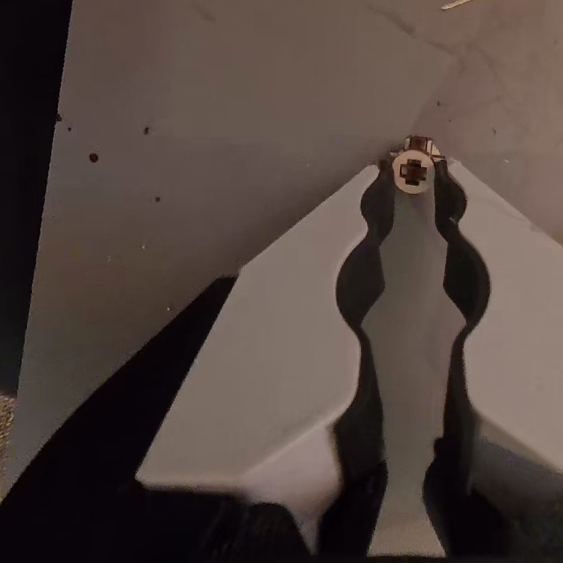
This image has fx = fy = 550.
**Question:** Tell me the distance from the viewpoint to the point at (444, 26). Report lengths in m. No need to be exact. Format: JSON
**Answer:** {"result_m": 0.15}

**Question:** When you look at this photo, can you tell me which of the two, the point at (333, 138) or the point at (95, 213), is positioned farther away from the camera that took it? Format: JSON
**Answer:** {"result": "point at (95, 213)"}

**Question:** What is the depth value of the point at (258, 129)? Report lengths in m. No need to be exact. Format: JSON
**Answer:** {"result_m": 0.17}

